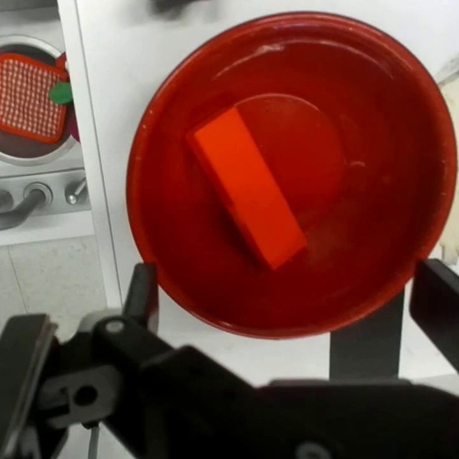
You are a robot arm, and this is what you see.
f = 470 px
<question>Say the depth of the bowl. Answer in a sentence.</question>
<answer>It's 25cm away.</answer>
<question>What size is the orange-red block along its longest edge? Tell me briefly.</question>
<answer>close to 8cm</answer>
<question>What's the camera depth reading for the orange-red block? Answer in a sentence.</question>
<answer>It's roughly 24cm from the lens.</answer>
